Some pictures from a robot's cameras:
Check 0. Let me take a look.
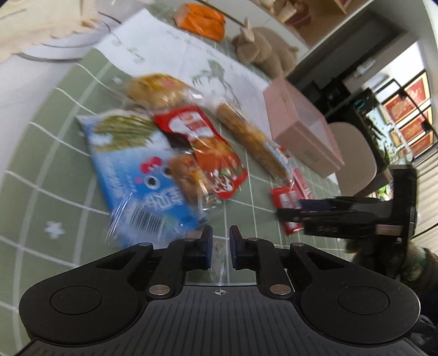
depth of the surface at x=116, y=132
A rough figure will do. roughly 0.17 m
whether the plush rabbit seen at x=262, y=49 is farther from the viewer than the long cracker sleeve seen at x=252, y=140 yes
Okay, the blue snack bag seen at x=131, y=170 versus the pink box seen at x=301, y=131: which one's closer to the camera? the blue snack bag
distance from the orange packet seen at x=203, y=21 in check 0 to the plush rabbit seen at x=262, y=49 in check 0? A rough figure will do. roughly 0.20 m
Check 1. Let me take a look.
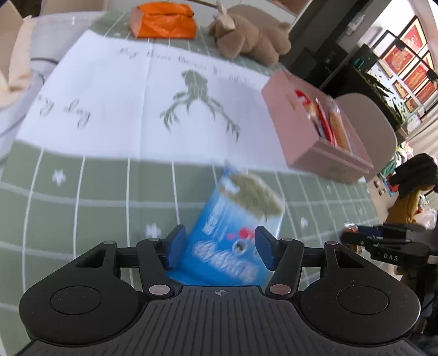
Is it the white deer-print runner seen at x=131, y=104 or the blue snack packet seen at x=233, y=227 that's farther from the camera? the white deer-print runner
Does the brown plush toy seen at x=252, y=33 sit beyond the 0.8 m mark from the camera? no
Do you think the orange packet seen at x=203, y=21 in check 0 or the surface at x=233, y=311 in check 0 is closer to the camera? the surface at x=233, y=311 in check 0
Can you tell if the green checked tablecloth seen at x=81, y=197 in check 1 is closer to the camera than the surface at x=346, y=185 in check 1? yes
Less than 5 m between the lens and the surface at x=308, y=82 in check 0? yes
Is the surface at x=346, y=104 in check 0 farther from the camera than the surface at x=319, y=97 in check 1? yes
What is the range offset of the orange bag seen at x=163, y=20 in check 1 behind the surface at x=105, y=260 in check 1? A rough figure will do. roughly 0.25 m
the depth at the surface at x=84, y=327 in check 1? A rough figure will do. roughly 0.04 m
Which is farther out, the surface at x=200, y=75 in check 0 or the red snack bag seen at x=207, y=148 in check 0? the surface at x=200, y=75 in check 0
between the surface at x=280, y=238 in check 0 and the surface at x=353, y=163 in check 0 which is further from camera the surface at x=353, y=163 in check 0
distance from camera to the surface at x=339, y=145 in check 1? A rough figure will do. roughly 0.36 m
